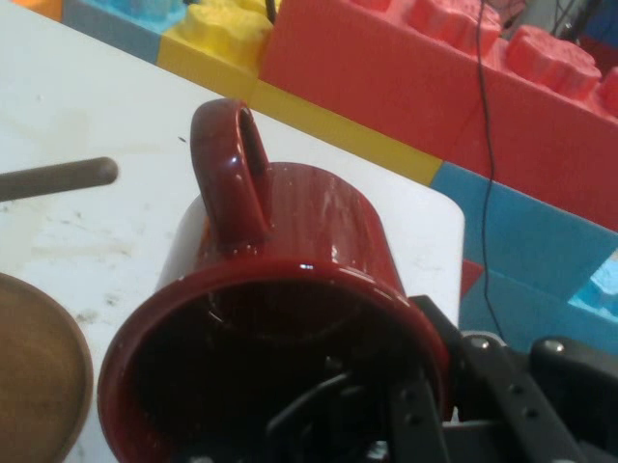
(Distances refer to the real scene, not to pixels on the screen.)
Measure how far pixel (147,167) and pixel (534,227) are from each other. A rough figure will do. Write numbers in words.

Sixty-two centimetres.

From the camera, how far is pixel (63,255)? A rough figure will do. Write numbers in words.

Thirty-seven centimetres.

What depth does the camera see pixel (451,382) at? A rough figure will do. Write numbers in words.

Fourteen centimetres.

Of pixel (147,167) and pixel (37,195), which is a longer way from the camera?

Pixel (147,167).

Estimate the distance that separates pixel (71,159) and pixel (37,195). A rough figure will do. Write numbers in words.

Twenty-six centimetres.

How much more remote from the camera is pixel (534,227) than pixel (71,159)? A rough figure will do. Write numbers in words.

Forty-three centimetres.

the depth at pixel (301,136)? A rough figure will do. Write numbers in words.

Fifty-seven centimetres.

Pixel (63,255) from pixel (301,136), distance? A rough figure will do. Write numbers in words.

Twenty-seven centimetres.

